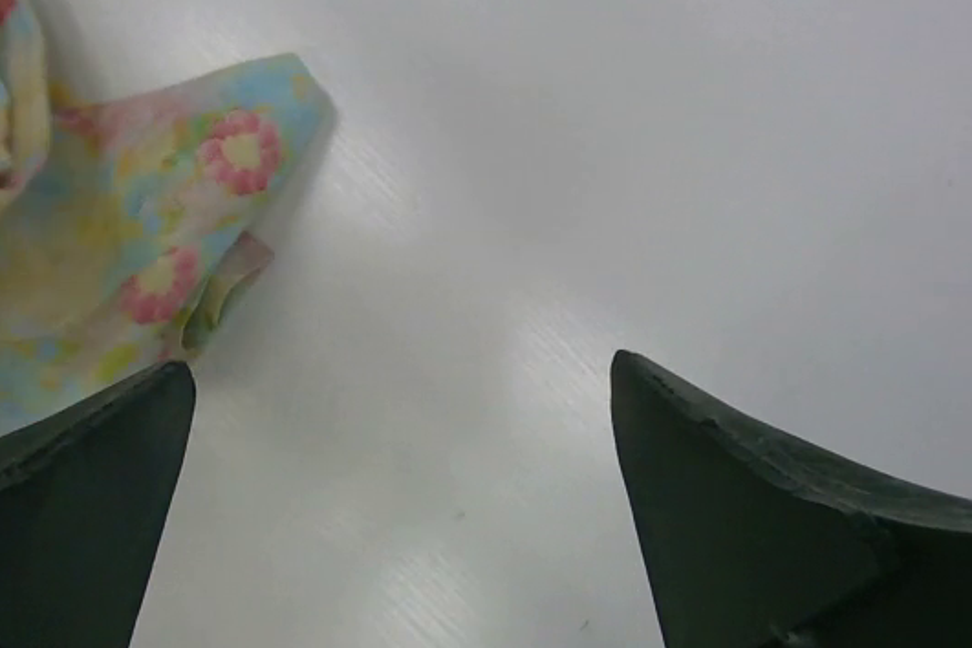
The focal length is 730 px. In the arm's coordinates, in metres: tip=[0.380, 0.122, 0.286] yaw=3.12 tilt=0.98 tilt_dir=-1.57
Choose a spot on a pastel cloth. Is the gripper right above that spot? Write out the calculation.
Pastel cloth: pixel (32, 255)
Spot straight below the gripper: (434, 365)
Gap right in the picture ~ -0.202 m
Gap up in the picture ~ 0.059 m
Picture right, in the arm's axes = (cos(yaw), sin(yaw)) = (cos(3.12), sin(3.12)) = (-1.000, 0.022)
Picture up, in the arm's axes = (-sin(yaw), cos(yaw)) = (-0.022, -1.000)
Move = gap right * picture right + gap up * picture up = -0.202 * (-1.000, 0.022) + 0.059 * (-0.022, -1.000) = (0.201, -0.063) m
New position = tip + move = (0.380, 0.122) + (0.201, -0.063) = (0.581, 0.059) m
Distance to move = sqrt(0.201**2 + (-0.063)**2) = 0.211 m
Lined up (within 0.02 m)? 0.211 >= 0.02, so no
